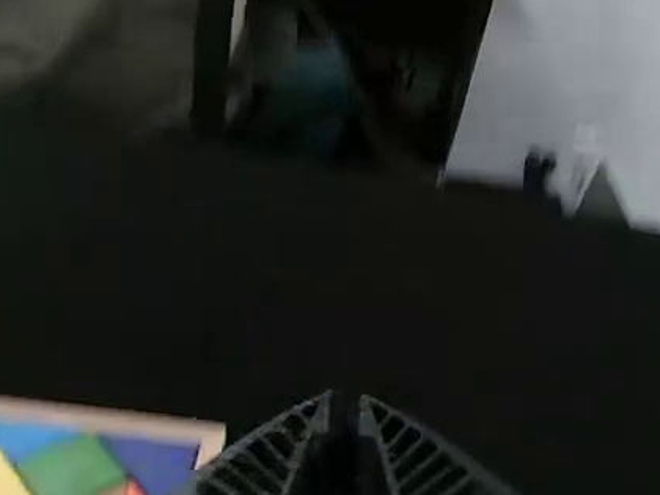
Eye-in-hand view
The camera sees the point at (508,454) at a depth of 33.8 centimetres.
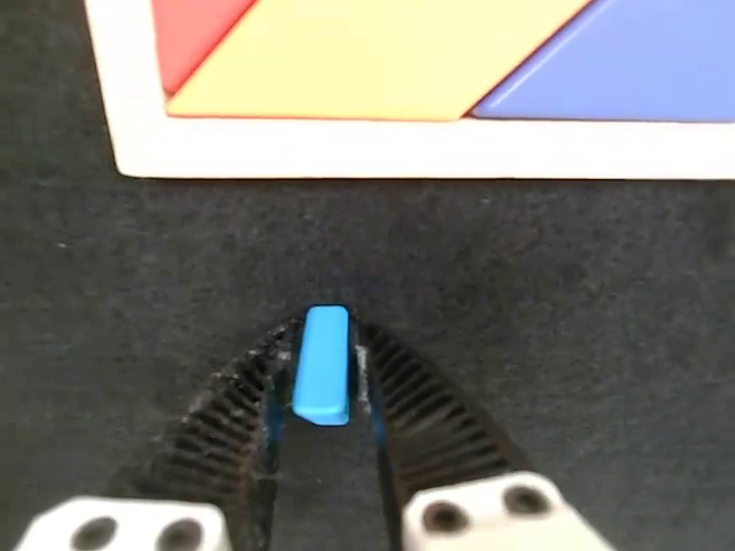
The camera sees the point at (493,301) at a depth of 12.3 centimetres.
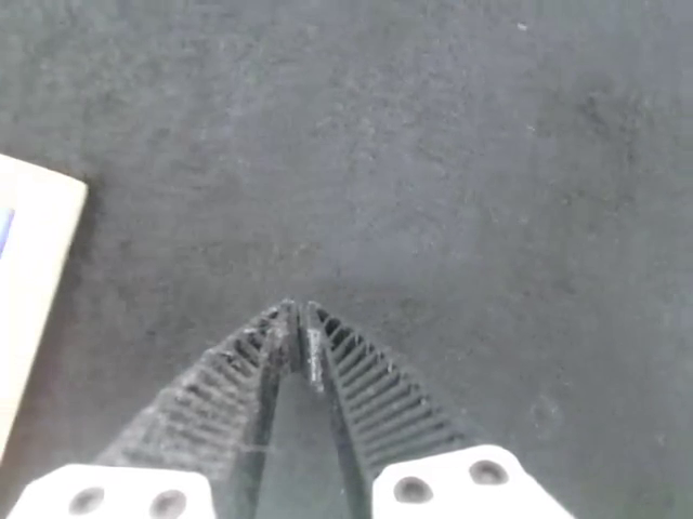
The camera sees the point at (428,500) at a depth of 7.3 centimetres.
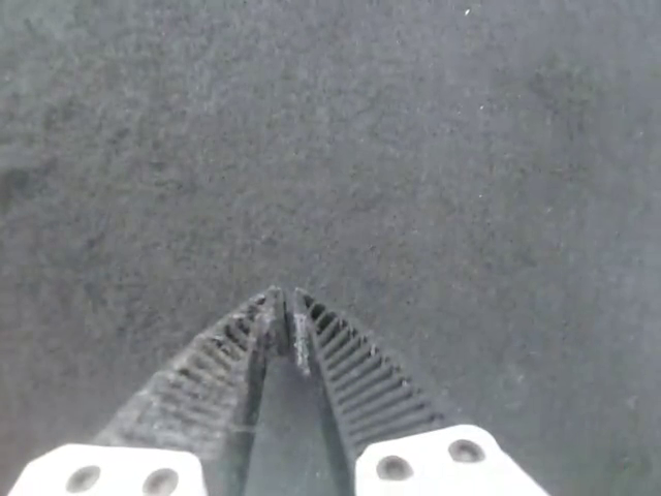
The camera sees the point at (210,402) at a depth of 8.7 centimetres.
